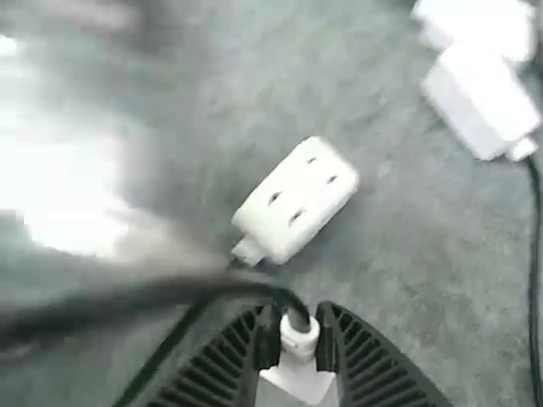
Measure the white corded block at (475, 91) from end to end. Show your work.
True size ≈ 5.8 cm
Edge pixels: (443, 53), (527, 154)
Apparent size = √((527 − 443)² + (154 − 53)²) = 131 px
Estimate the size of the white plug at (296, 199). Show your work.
True size ≈ 6.2 cm
Edge pixels: (239, 259), (339, 155)
Apparent size = √((339 − 239)² + (259 − 155)²) = 144 px
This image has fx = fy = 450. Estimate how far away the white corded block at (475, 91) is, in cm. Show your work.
Depth = focal length × true size ÷ apparent size = 450 × 5.8 ÷ 131 = 19.9 cm
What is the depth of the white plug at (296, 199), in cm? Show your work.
Depth = focal length × true size ÷ apparent size = 450 × 6.2 ÷ 144 = 19.4 cm
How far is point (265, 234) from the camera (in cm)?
18.7
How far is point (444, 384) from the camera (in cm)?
19.8
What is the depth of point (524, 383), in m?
0.200
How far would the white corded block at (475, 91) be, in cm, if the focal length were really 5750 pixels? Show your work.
Depth = focal length × true size ÷ apparent size = 5750 × 5.8 ÷ 131 = 254.6 cm
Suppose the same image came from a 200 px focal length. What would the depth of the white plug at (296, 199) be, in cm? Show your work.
Depth = focal length × true size ÷ apparent size = 200 × 6.2 ÷ 144 = 8.6 cm
